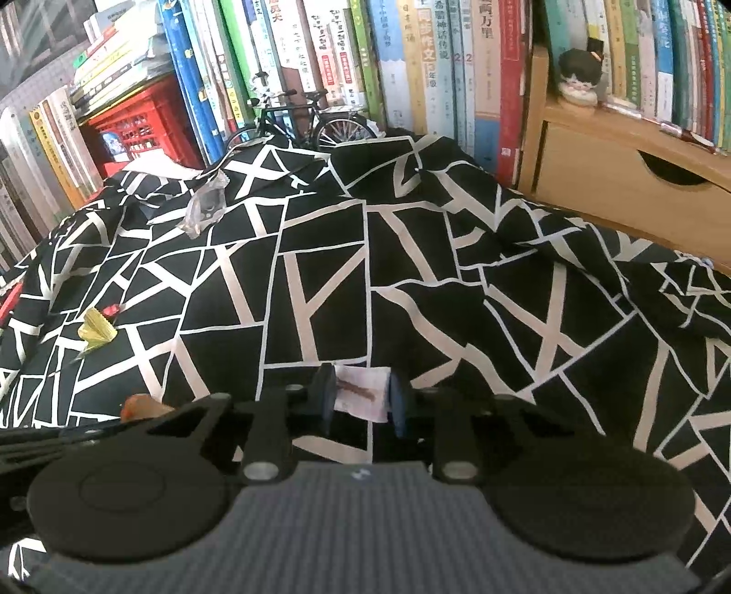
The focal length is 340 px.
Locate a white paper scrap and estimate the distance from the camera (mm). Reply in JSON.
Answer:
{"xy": [361, 396], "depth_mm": 135}

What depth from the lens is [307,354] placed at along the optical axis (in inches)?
7.92

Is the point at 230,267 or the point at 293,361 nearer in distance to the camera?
the point at 293,361

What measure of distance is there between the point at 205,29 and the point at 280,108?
0.13 metres

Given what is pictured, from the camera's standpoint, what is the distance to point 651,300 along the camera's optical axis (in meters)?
0.18

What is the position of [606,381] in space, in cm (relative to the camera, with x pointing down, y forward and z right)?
(5.3, 15.9, 14.3)

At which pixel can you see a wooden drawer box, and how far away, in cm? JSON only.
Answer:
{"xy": [631, 178], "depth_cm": 19.1}

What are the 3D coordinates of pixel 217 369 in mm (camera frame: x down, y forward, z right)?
(50, 202, -93)

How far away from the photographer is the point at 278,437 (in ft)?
0.22

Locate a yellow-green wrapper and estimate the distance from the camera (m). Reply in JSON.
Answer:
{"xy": [97, 331], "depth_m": 0.223}

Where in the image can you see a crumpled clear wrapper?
[206,208]

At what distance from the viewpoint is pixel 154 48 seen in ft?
0.80

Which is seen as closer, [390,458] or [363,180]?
[390,458]

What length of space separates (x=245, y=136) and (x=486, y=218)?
254mm

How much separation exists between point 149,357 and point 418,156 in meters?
0.27

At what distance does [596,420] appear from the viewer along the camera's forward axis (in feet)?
0.48

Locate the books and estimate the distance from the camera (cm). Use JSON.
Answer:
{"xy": [434, 69], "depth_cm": 24.5}

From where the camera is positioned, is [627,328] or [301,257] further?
[301,257]

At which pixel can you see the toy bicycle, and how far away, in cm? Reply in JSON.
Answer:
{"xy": [302, 119], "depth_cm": 31.1}

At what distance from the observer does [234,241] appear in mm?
282

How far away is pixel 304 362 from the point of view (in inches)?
7.82

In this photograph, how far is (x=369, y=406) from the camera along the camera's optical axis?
0.435 feet

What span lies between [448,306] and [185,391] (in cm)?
17.9
